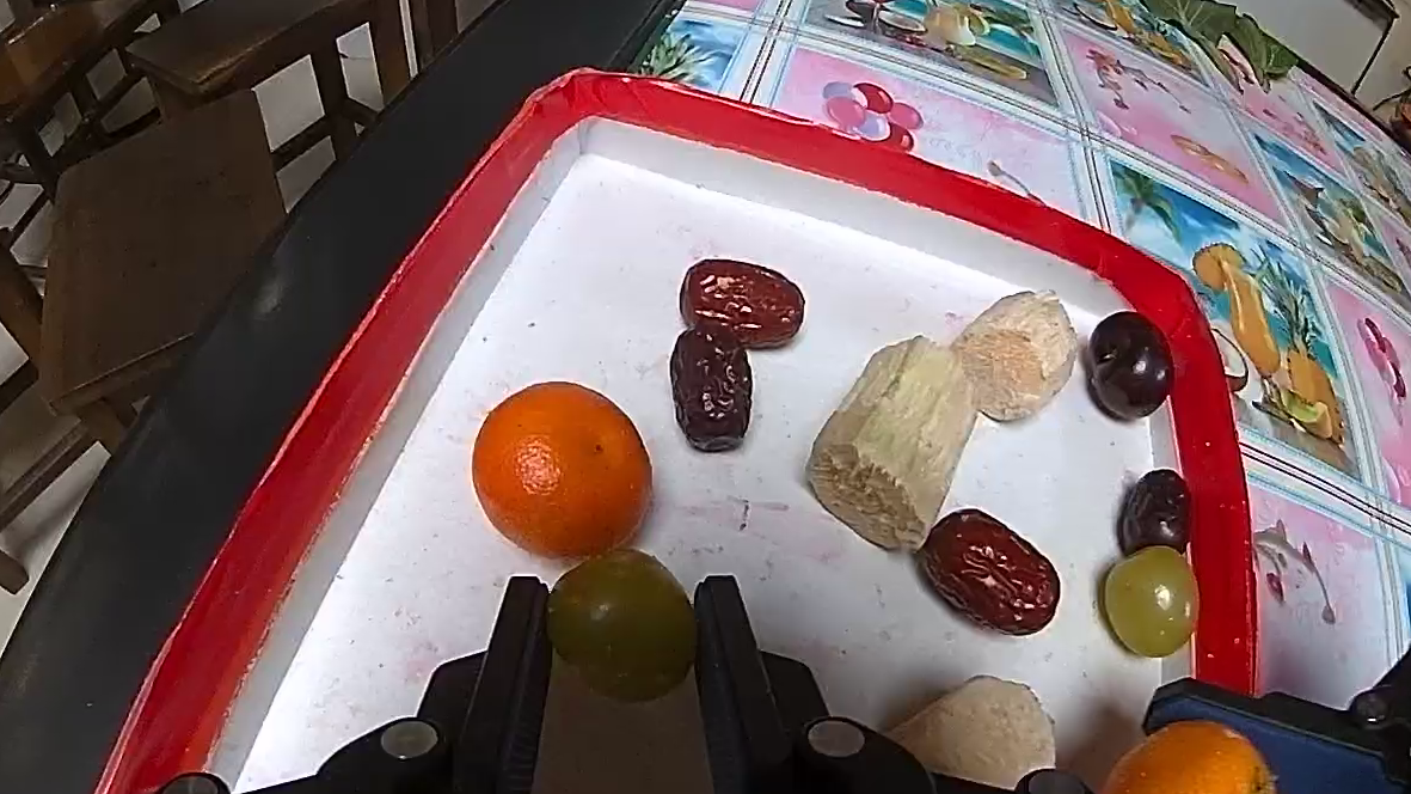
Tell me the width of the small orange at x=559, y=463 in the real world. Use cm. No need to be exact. About 3 cm.
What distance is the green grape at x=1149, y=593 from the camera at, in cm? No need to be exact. It's roughly 13 cm from the lens.
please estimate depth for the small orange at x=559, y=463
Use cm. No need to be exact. The camera is 13 cm from the small orange at x=559, y=463.
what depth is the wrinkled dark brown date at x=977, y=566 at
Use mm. Roughly 131 mm from the viewpoint.
